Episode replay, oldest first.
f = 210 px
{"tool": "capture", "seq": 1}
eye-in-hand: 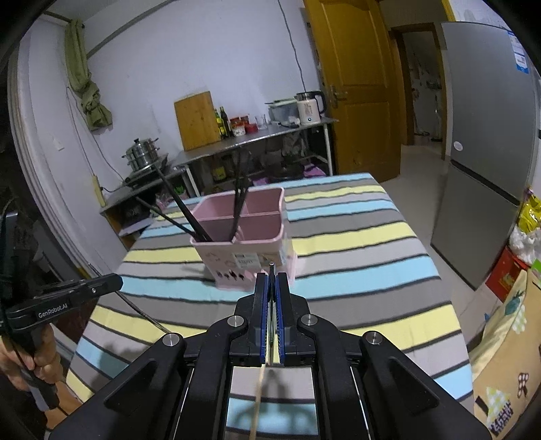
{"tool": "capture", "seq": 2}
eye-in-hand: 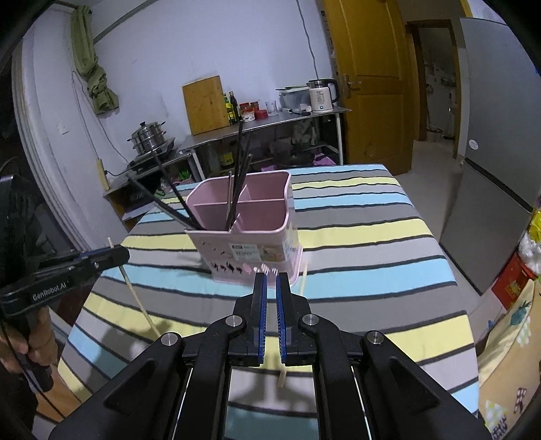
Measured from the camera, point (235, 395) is 0.6 ft away.
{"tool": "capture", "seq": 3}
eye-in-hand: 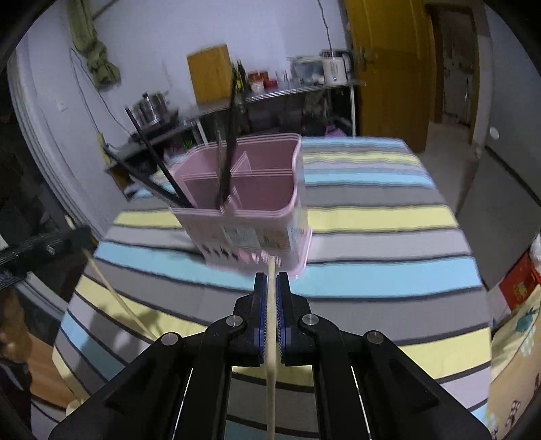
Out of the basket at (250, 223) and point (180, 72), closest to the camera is the basket at (250, 223).
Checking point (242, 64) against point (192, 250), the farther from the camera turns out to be point (242, 64).
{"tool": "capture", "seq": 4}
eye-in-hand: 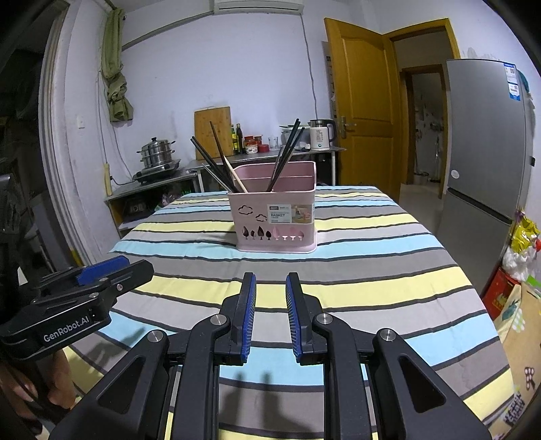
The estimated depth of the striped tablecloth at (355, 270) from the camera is 0.9 ft.
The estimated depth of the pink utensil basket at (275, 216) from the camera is 1.1 ft.
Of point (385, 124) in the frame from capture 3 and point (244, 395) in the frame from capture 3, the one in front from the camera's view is point (244, 395) in the frame from capture 3.
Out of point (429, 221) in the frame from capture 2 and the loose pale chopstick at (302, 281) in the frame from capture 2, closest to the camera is the loose pale chopstick at (302, 281) in the frame from capture 2.
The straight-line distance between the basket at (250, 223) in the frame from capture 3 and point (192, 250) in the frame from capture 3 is 0.5 ft.
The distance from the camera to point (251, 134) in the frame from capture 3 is 4.9 ft.
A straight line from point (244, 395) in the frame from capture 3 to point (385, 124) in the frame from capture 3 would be 6.0 ft long.
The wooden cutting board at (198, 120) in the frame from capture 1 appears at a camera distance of 4.6 ft.
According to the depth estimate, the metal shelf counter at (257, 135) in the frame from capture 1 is 4.3 ft from the camera.
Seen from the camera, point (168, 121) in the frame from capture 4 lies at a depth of 4.8 ft.
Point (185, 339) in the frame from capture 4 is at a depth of 0.2 ft.
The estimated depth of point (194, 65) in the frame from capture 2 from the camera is 3.9 ft.
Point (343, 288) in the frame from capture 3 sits 0.7 ft from the camera.
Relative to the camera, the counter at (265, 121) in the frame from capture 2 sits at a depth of 4.2 ft.
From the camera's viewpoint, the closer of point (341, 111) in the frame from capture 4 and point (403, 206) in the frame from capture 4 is point (341, 111) in the frame from capture 4.
